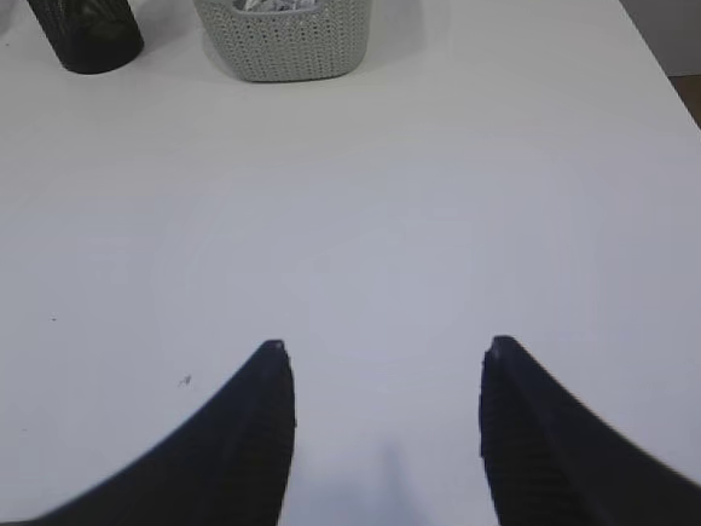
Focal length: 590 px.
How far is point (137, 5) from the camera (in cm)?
63.6
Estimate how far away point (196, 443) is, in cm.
8.0
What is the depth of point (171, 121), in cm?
51.4
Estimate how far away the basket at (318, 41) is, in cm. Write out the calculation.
True size: about 13.7 cm
Opposite edges: (203, 22), (369, 22)
Size in the image = 369 - 203 = 166 px
Distance = focal length * true size / size in the image = 590 * 13.7 / 166 = 48.7 cm
